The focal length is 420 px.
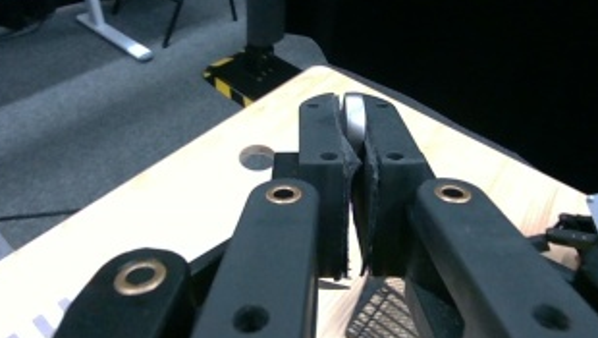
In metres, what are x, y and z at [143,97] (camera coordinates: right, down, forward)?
(-0.614, -0.285, 1.674)

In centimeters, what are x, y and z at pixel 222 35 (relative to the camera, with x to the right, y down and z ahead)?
(-37.3, -65.7, 204.7)

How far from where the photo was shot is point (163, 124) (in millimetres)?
1575

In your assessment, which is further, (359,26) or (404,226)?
(359,26)

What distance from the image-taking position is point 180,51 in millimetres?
1929

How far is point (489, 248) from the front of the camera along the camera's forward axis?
6.2 cm

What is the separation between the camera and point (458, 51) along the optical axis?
48.49 inches

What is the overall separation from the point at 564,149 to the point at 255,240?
52.80 inches

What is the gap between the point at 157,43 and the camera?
1.958 meters

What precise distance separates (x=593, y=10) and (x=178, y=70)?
1.504m

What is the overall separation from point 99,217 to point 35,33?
1903mm

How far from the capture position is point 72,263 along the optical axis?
436 mm

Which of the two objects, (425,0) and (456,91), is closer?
(425,0)

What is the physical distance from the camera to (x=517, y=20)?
3.493ft

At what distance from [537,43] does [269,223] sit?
48.36 inches

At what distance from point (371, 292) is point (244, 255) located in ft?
1.202

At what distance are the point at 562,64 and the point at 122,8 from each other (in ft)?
6.707

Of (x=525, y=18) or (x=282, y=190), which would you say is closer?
(x=282, y=190)

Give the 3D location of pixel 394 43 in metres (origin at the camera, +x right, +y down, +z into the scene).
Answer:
(0.325, -0.426, 1.386)

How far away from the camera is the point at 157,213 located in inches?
19.12

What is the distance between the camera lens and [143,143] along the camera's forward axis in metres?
1.494

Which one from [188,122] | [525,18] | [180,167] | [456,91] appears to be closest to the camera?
[180,167]

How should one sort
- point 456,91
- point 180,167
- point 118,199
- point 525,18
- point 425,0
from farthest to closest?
point 456,91, point 425,0, point 525,18, point 180,167, point 118,199
